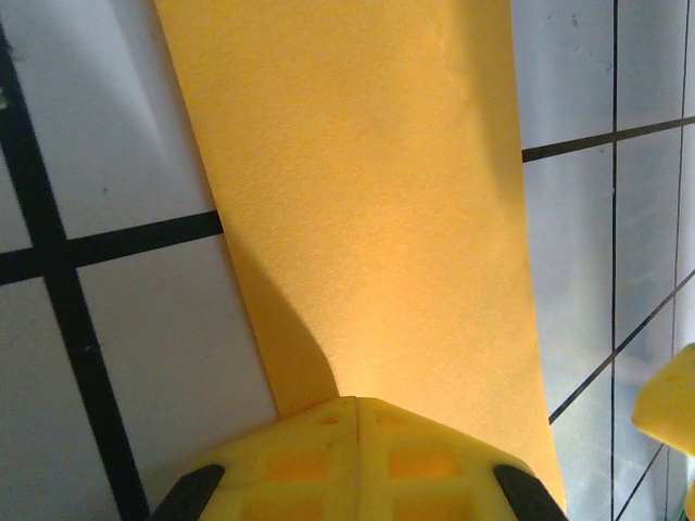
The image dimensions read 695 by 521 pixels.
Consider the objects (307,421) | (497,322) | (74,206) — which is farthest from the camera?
(497,322)

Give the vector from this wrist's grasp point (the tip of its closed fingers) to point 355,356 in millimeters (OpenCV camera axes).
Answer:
(1, -14, 1)

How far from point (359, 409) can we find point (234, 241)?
0.040m

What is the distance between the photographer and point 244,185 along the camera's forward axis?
0.244 feet

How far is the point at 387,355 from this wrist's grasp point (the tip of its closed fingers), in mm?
17

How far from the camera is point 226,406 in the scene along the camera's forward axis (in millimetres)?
76

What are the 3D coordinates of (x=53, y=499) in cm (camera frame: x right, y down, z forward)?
(-4.1, 3.4, 6.0)

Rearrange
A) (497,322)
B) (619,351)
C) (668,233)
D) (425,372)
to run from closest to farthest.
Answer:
(425,372)
(497,322)
(619,351)
(668,233)

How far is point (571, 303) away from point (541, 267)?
31mm

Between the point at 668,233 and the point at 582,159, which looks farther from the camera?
the point at 668,233

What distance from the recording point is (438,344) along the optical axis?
0.113 m

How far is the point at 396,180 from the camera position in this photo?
0.098 m

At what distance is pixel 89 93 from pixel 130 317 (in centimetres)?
3.2

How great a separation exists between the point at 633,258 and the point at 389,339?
16.8cm

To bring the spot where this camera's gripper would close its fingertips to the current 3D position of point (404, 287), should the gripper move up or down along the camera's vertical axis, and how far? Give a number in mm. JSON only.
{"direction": "up", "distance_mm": 28}

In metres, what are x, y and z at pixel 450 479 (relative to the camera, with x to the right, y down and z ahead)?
(0.015, 0.031, 0.062)

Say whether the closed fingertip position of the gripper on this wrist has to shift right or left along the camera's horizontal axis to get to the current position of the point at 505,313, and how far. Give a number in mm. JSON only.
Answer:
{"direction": "right", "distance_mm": 49}

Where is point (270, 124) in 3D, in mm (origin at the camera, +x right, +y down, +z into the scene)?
(-13, -25, 76)

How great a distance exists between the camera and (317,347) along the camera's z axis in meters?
0.088

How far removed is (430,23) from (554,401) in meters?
0.141

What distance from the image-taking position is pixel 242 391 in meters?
0.078

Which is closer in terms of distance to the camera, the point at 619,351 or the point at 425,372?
the point at 425,372

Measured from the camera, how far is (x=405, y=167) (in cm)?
9.9

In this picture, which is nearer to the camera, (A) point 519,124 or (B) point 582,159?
(A) point 519,124

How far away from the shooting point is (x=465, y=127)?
0.367 feet

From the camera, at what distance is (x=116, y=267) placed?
0.206 ft

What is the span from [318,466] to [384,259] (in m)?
0.045
